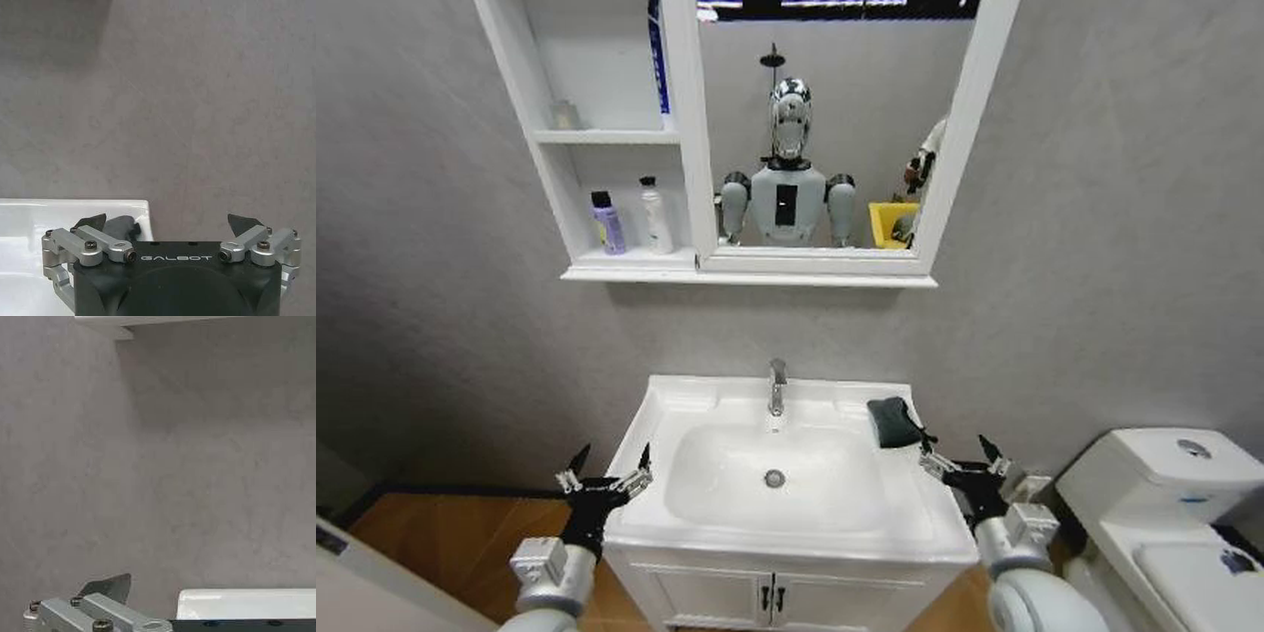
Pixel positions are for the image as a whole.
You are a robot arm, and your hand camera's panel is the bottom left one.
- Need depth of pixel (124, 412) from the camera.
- about 0.628 metres
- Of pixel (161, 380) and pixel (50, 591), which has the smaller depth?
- pixel (161, 380)
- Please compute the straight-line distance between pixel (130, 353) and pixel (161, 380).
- about 0.058 metres
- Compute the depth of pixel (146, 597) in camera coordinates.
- about 0.662 metres
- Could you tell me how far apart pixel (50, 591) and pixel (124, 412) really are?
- about 0.307 metres
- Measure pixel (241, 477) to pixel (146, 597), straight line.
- about 0.234 metres
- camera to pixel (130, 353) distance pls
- about 0.613 metres
